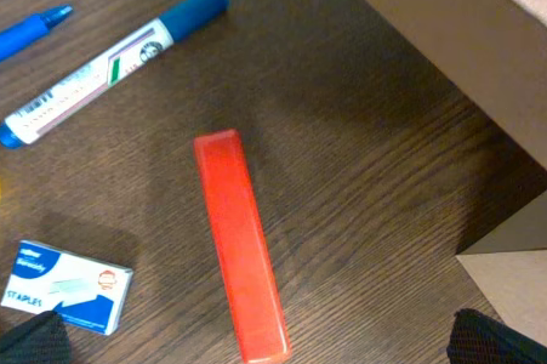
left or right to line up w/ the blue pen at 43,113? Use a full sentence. With the gripper as reference, the blue pen at 43,113 sits to the left.
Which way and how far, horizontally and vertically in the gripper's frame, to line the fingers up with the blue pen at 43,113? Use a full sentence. The alignment correction needed for the blue pen at 43,113 in the gripper frame is 10.9 centimetres to the left and 2.2 centimetres up.
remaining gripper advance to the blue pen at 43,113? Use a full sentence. To be level with the blue pen at 43,113, the gripper must still advance 12.0 centimetres.
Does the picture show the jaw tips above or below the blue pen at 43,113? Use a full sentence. The jaw tips appear below the blue pen at 43,113 in the picture.
